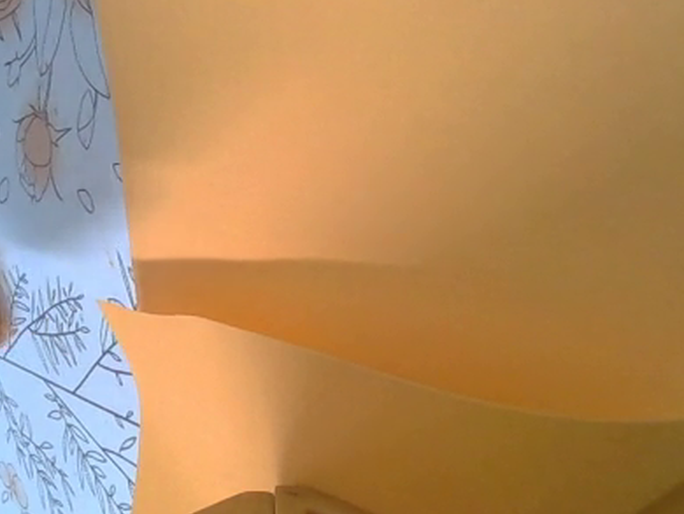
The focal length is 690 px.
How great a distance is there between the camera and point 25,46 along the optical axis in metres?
0.13

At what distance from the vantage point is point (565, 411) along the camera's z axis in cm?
6.2

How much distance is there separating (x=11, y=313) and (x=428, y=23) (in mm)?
131

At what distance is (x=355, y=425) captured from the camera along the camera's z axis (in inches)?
3.05

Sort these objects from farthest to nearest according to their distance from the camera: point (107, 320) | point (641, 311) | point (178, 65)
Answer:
point (107, 320) > point (178, 65) > point (641, 311)

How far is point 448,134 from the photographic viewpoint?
0.217 feet

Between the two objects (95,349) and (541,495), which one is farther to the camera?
(95,349)

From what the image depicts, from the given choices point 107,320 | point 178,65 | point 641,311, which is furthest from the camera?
point 107,320

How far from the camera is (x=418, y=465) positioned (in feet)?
0.24

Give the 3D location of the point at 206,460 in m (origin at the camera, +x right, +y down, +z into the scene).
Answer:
(-0.020, 0.030, 0.100)

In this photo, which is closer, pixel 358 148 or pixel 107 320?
pixel 358 148

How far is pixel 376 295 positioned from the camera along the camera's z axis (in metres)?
0.07

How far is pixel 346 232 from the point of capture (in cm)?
7.7

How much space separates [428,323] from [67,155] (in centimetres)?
8.3

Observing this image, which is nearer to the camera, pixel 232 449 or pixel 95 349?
pixel 232 449

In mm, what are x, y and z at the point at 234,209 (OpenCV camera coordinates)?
(-14, -6, 90)

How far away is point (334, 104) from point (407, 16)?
0.01 metres

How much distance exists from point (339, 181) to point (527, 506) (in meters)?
0.04

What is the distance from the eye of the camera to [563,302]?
0.06m

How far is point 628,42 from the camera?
5.4 centimetres

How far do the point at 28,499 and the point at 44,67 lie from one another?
0.12 m

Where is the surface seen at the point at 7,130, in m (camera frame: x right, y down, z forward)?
(-0.071, -0.027, 0.140)

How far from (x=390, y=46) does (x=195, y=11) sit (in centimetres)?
3.2
